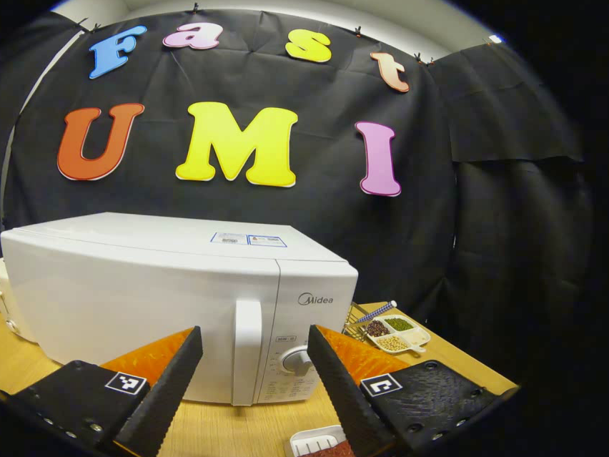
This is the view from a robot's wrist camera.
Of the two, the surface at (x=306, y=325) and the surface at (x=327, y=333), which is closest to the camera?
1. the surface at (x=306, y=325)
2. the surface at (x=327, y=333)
2.
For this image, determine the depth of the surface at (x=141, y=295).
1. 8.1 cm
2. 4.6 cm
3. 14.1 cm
3.
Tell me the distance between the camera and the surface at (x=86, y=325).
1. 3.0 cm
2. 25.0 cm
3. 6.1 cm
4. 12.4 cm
4.
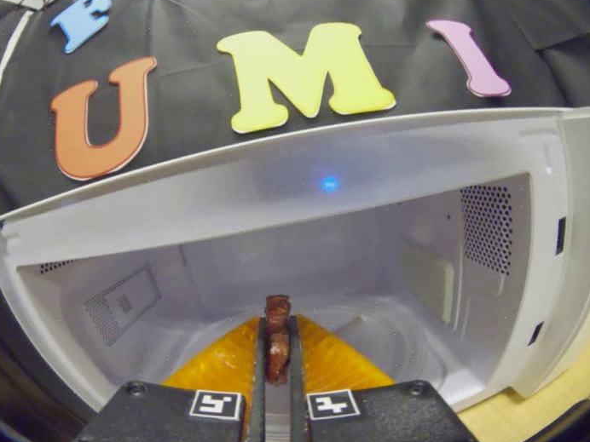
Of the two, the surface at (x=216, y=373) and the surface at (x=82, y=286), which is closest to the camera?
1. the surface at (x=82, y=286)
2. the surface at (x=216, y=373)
2.
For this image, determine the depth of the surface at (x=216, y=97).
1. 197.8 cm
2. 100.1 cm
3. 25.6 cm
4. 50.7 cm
4.
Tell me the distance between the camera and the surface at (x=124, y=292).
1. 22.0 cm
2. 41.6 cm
1.
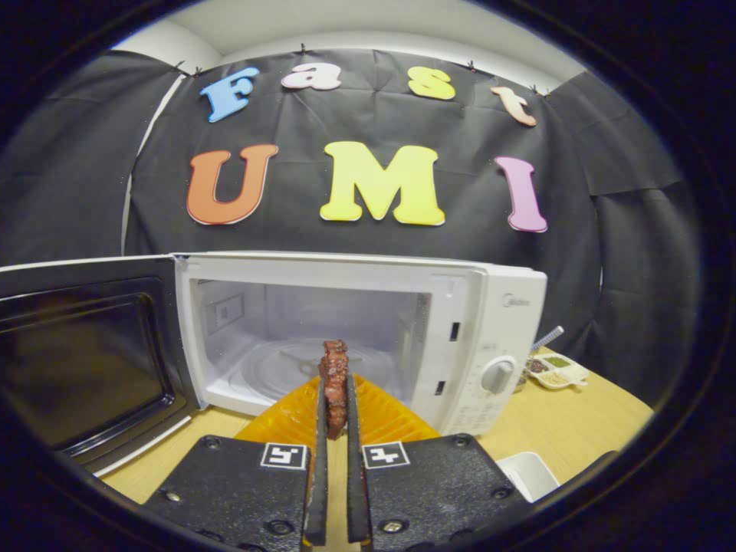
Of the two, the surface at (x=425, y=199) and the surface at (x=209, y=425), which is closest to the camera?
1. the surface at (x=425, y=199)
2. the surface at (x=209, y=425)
2.
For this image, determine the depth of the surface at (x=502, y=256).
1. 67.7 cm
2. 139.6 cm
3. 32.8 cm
1.
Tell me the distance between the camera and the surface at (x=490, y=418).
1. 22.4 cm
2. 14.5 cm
1.
